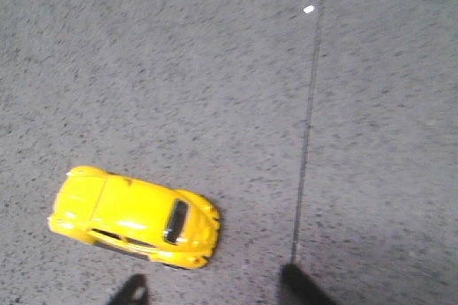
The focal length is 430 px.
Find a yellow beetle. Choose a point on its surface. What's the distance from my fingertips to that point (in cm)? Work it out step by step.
Where the fingertips would meet: at (221, 302), depth: about 11.7 cm
Yellow beetle: at (154, 222), depth: about 24.6 cm
Forward = object depth - fingertip depth = 24.6 - 11.7 = 12.9 cm
Right of the fingertips: about -3.4 cm
Down from the fingertips: about -1.0 cm
Total distance = sqrt(forward^2 + right^2 + down^2) = sqrt(12.9^2 + (-3.4)^2 + (-1.0)^2) = 13.4 cm
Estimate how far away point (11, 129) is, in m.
0.323
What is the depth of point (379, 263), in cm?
25.9
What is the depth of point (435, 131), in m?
0.286
